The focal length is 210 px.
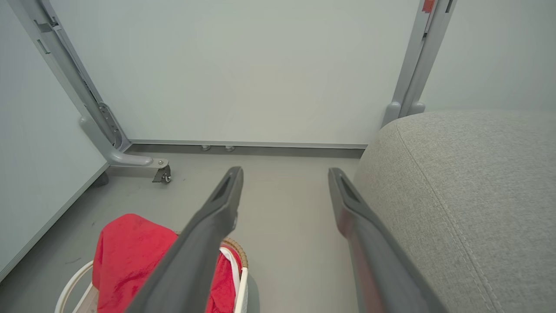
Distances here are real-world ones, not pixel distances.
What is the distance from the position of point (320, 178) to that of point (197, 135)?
0.461m

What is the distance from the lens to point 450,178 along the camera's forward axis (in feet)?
0.828

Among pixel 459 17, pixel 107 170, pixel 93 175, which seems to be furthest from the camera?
pixel 107 170

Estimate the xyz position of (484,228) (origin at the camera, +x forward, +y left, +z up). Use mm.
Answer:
(200, -203, -71)

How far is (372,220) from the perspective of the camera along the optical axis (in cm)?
7.5

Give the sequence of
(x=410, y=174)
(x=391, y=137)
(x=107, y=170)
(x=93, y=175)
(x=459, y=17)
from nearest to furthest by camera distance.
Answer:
(x=410, y=174) → (x=391, y=137) → (x=459, y=17) → (x=93, y=175) → (x=107, y=170)

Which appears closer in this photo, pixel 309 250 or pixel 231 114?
pixel 309 250

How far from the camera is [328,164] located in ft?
2.520

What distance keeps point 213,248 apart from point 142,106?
797mm

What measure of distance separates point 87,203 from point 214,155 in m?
0.442

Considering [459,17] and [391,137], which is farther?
[459,17]

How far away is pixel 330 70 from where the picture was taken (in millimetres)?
580

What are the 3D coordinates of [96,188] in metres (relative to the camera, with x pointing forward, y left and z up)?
(0.733, 0.643, -0.117)

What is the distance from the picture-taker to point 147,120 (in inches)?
29.42

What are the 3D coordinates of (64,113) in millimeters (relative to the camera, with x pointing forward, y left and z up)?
(563, 590, 117)

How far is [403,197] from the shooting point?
11.17 inches

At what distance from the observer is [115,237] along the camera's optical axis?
1.259 feet

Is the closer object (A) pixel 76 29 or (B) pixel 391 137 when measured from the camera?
(B) pixel 391 137

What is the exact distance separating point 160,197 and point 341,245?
1.878 ft

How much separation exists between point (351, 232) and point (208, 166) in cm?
76.5

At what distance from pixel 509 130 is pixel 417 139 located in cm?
12.2

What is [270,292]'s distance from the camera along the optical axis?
466mm

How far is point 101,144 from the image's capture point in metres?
0.665
